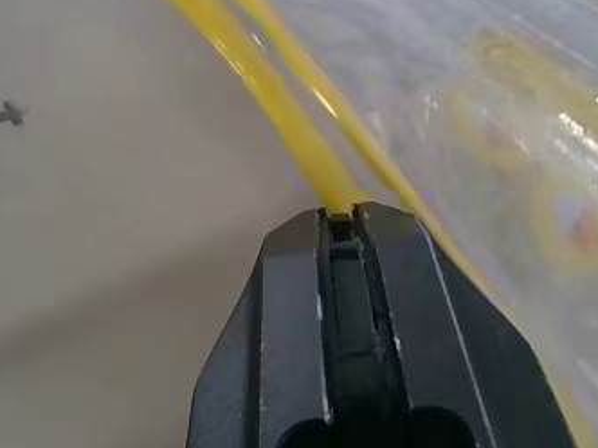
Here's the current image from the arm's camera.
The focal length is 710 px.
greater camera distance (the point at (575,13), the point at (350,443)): point at (575,13)
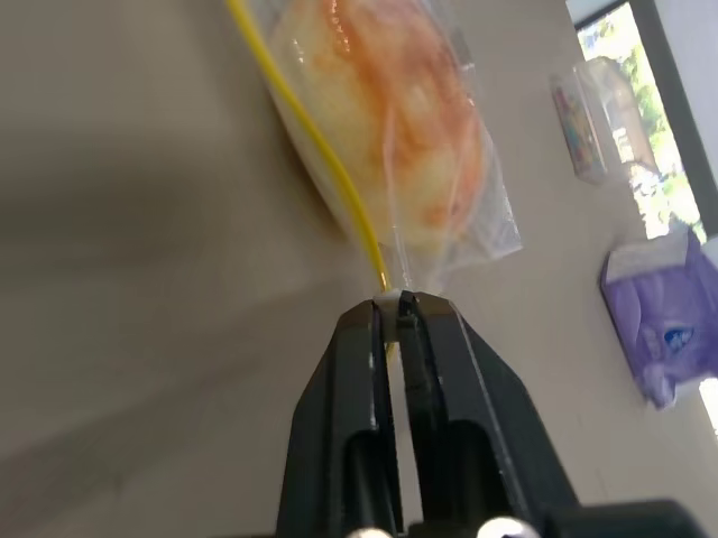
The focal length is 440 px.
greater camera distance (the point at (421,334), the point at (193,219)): point at (193,219)
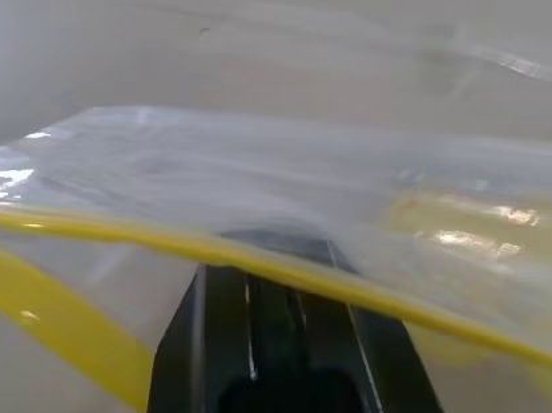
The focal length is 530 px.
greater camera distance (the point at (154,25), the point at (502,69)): point at (154,25)
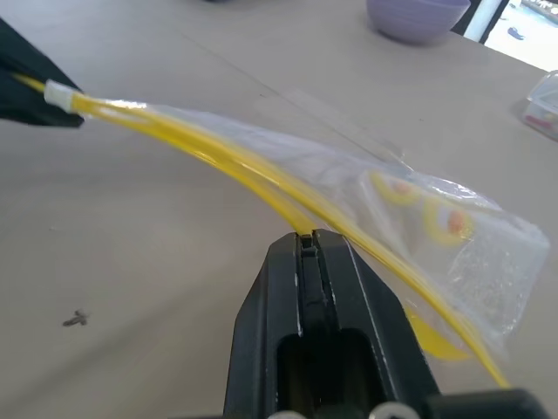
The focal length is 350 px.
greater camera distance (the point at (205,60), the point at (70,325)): point at (205,60)
